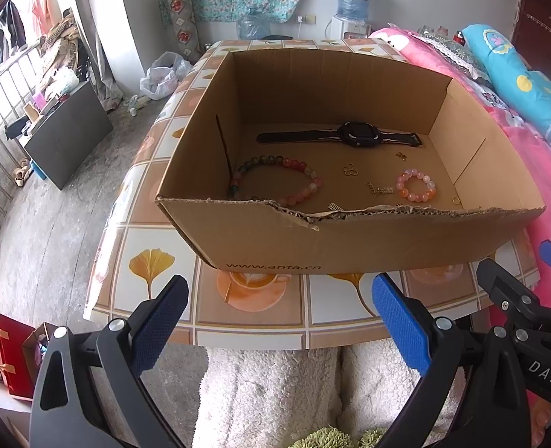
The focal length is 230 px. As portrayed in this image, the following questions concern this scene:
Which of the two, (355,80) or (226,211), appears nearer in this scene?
(226,211)

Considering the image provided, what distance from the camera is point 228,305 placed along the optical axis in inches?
7.54

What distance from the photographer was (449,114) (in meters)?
0.229

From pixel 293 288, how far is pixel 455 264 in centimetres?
18.1

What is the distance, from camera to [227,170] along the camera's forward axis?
0.777 ft

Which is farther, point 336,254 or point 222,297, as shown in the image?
point 222,297

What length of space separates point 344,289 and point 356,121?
234mm

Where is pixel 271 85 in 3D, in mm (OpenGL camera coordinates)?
(-6, 175, -257)

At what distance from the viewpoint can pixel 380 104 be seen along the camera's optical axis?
26.6cm

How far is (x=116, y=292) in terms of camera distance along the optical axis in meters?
0.193

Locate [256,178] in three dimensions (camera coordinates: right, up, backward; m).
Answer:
(-0.021, 0.051, -0.257)

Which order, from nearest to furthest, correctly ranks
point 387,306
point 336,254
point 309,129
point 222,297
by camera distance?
point 387,306 → point 336,254 → point 222,297 → point 309,129

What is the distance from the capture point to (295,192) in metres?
0.247

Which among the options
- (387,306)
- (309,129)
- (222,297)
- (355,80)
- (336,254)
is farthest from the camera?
(309,129)

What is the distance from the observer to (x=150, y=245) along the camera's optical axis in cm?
22.0

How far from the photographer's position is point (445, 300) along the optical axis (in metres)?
0.178

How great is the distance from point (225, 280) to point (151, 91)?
1.608 metres

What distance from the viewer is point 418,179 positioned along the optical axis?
24.9 cm

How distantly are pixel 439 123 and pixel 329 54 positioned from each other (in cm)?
19.4

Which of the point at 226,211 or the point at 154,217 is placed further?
the point at 154,217

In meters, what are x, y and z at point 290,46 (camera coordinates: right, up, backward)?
(0.039, 0.498, -0.514)

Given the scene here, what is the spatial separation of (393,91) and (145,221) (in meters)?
0.352

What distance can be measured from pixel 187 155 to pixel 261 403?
0.717 ft
